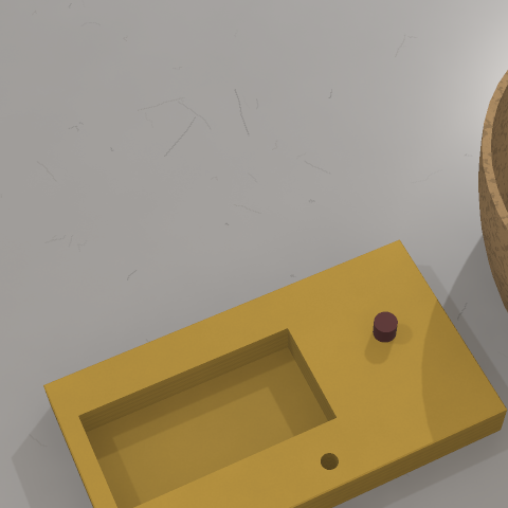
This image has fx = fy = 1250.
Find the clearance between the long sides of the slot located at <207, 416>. roughly 4.4 cm
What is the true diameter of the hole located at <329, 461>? roughly 0.7 cm
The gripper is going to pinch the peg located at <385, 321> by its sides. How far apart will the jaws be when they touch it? roughly 1.0 cm
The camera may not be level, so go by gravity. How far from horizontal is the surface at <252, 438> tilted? roughly 0 deg
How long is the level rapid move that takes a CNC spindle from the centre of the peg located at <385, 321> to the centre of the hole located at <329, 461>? roughly 6.1 cm
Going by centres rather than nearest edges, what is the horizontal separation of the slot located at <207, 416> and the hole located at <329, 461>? roughly 5.1 cm
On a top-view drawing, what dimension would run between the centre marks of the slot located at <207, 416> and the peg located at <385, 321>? roughly 8.0 cm
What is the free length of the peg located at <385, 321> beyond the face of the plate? roughly 0.8 cm
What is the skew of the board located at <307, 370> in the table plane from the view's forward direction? roughly 68 deg
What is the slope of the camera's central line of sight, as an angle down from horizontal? roughly 57 deg
